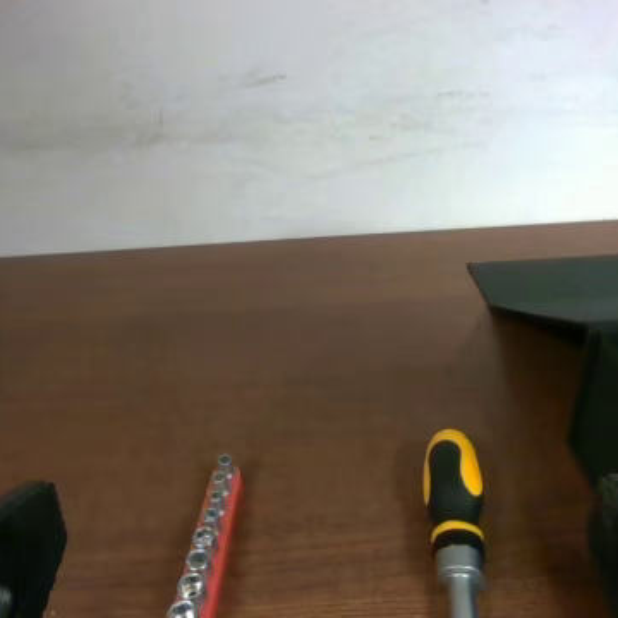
1. Please estimate how far the screwdriver near (452, 469) lies ahead of the gripper tips along its pointing axis.
Approx. 0.152 m.
2. how much further does the gripper need to advance to be level with the socket strip near (212, 539)
Approx. 0.120 m.
3. Which way should I jog the tool to line it up with the screwdriver near (452, 469), left or right?
Right.
4. What's the planar correction from the current tool axis to the socket strip near (212, 539)?
Left 0.056 m and down 0.144 m.
